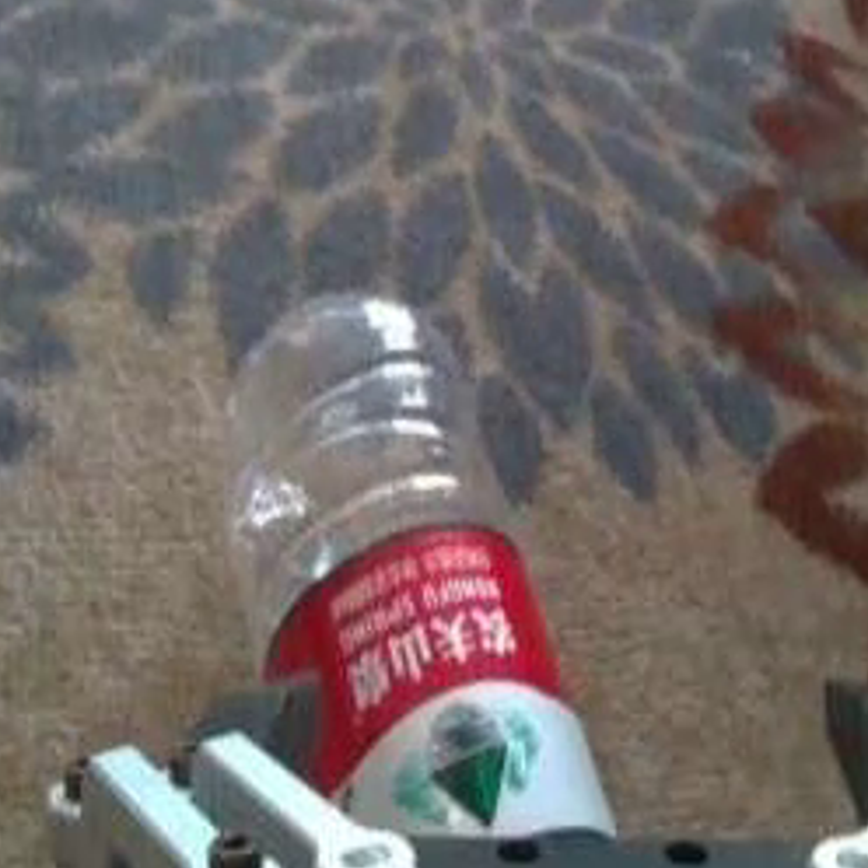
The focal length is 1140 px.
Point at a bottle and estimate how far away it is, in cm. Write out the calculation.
Location: (383, 582)
Edges: (258, 634), (514, 550)
Apparent size = √((514 − 258)² + (634 − 550)²) = 269 px
Actual size ≈ 5.6 cm
Depth = focal length × actual size ÷ apparent size = 1140 × 5.6 ÷ 269 = 23.7 cm
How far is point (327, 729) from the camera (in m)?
0.217
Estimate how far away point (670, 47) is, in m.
0.491
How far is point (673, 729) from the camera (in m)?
0.293
